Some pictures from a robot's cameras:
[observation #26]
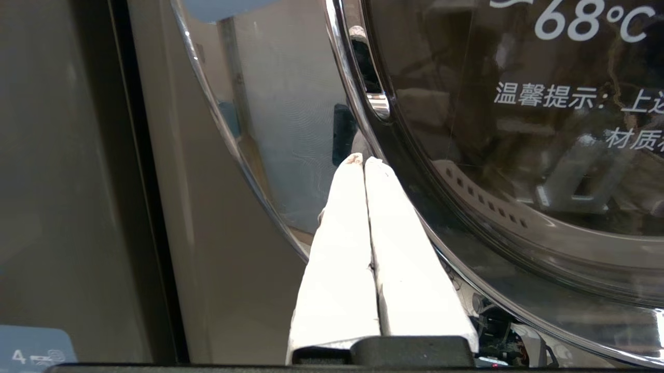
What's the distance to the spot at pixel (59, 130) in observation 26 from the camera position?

0.26 m

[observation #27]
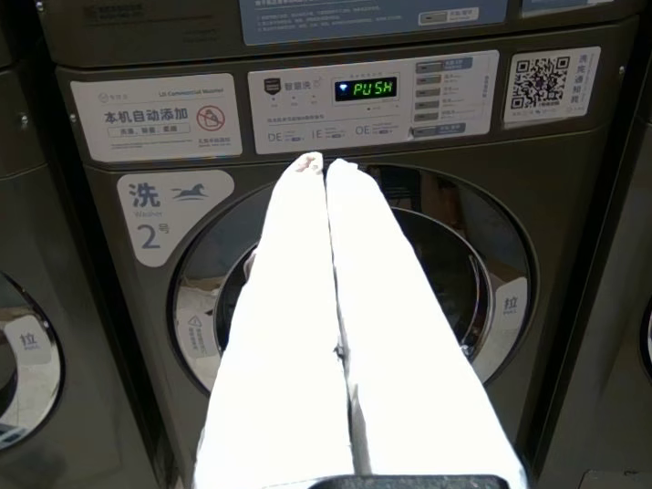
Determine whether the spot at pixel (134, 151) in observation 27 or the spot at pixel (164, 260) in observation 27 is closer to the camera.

The spot at pixel (134, 151) in observation 27

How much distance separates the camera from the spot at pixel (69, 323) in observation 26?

0.31 m

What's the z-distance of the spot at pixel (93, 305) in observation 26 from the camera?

0.31 m

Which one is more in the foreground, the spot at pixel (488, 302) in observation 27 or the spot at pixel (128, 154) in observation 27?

The spot at pixel (128, 154) in observation 27

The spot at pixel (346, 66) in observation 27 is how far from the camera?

0.66 m

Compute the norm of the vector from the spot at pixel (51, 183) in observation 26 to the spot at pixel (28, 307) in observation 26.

0.12 m

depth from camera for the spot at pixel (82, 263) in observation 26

0.29 m

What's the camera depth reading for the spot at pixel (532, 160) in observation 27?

0.78 m

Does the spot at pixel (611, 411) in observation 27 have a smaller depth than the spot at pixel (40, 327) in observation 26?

No

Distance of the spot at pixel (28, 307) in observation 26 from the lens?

0.29 m

